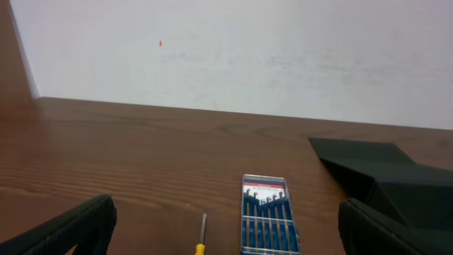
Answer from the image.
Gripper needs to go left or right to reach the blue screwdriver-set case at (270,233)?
right
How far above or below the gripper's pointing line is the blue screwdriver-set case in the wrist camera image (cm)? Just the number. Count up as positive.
-16.8
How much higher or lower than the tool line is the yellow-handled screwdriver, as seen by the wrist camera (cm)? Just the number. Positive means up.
-17.6
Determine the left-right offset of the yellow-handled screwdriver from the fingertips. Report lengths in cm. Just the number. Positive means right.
-3.2
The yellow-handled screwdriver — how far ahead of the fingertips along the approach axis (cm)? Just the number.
12.6
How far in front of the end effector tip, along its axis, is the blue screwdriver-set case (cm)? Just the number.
12.5
